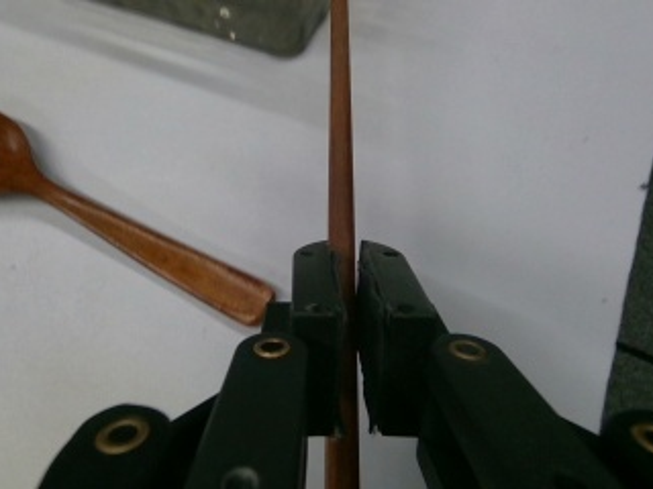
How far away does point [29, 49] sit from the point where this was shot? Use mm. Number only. 217
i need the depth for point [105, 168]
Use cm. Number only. 18.2
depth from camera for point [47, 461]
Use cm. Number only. 13.0
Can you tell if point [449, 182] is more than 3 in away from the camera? Yes.
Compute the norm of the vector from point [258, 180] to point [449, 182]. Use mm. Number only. 75
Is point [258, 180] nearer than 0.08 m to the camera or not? No.
